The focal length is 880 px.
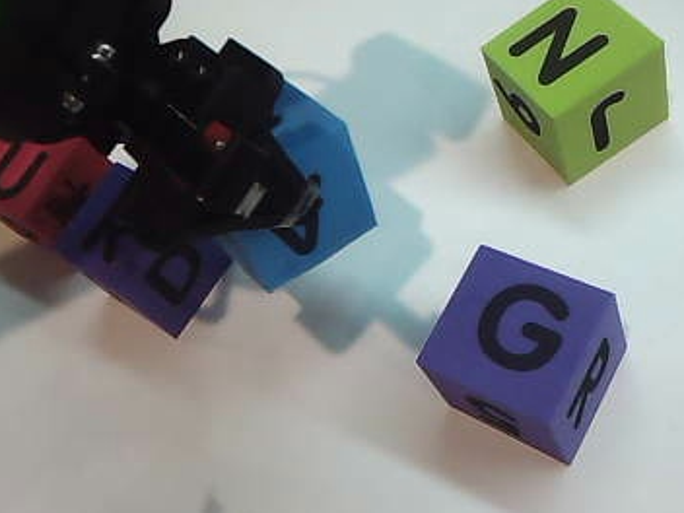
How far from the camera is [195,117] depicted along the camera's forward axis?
221mm

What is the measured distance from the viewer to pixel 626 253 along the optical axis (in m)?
0.357

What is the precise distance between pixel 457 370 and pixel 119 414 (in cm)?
17.5

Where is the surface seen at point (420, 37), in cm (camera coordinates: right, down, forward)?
(4.0, -11.1, 44.4)

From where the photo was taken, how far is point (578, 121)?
1.137ft

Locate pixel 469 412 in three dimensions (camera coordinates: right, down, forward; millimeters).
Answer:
(49, 60, 343)

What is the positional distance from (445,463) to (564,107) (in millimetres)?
143

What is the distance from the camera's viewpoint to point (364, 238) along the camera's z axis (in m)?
0.402

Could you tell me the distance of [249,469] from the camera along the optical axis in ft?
1.216

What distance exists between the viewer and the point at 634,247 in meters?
0.357

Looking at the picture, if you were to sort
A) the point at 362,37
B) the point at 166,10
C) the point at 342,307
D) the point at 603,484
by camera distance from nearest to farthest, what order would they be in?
the point at 166,10, the point at 603,484, the point at 342,307, the point at 362,37

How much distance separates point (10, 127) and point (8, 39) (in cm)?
3.0

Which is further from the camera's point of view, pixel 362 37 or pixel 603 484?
pixel 362 37

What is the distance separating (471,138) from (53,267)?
224 mm

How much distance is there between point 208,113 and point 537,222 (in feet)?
0.640

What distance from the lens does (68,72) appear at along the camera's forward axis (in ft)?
0.753

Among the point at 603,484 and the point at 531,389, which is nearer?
the point at 531,389

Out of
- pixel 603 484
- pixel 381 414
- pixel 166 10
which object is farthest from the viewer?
pixel 381 414

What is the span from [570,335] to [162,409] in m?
0.190

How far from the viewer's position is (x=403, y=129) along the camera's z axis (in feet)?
1.386

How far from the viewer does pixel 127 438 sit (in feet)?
1.302

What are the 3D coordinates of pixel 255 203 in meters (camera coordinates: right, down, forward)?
(-0.026, -0.016, 0.266)
